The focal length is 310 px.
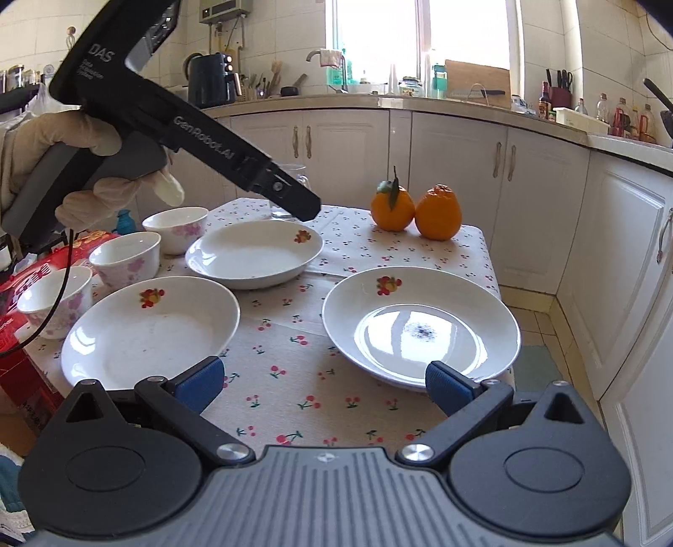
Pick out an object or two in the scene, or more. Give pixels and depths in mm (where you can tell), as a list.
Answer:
- stained plate (421, 324): 295 mm
- table (480, 253): 461 mm
- red box (12, 327)

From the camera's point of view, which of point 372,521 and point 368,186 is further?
point 368,186

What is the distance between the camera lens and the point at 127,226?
1510 mm

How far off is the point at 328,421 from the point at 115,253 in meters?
0.386

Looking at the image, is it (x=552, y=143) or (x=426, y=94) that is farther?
(x=426, y=94)

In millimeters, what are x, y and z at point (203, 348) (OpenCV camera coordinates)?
(-113, 55, 270)

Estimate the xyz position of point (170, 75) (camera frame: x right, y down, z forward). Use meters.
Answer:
(-1.063, -1.466, 1.583)

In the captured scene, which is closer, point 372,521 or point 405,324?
point 372,521

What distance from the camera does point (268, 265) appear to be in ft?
1.370

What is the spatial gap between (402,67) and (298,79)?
0.595 m

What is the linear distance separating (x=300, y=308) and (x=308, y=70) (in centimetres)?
171.3

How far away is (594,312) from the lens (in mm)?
779

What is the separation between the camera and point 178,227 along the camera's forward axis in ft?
1.350

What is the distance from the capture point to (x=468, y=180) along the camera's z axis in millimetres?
1089

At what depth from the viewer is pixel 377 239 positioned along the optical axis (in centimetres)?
50.2

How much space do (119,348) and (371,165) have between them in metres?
1.168

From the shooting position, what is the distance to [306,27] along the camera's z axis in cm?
135.2

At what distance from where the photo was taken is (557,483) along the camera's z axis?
0.125ft
